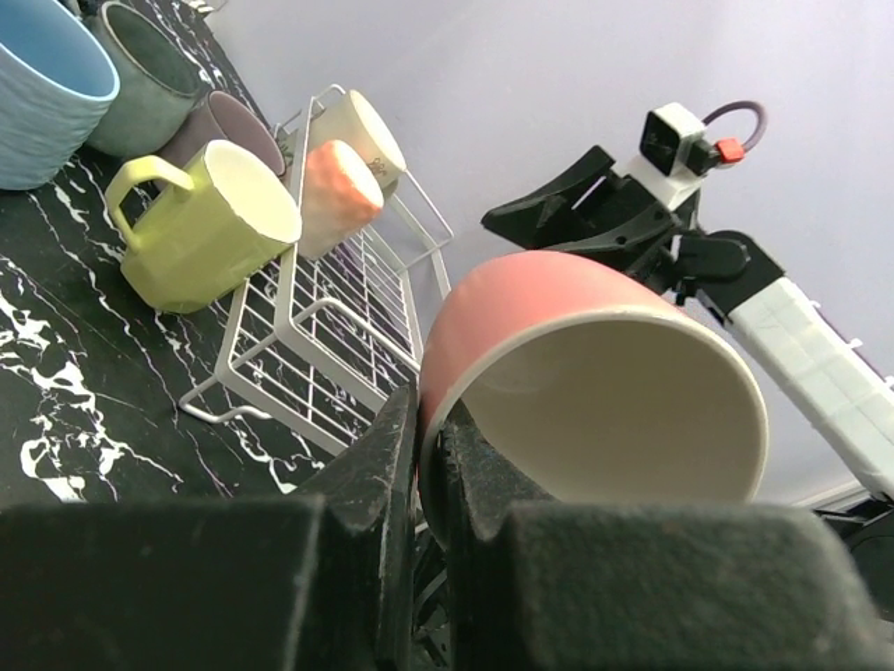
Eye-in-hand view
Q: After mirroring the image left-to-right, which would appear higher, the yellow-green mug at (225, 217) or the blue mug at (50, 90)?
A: The blue mug.
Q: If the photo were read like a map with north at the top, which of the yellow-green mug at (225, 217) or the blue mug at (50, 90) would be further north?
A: The blue mug.
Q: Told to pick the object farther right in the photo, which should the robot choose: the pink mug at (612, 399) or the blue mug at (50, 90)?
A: The pink mug.
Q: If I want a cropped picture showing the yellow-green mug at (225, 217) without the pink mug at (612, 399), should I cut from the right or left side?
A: Right.
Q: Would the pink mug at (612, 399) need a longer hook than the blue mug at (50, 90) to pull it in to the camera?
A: No.
